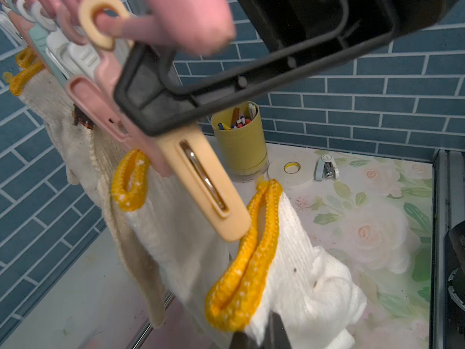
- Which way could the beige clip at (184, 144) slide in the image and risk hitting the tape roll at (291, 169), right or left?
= right
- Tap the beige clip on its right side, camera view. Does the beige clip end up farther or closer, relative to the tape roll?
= farther
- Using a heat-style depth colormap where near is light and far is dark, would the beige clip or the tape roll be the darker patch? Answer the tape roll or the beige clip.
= the tape roll
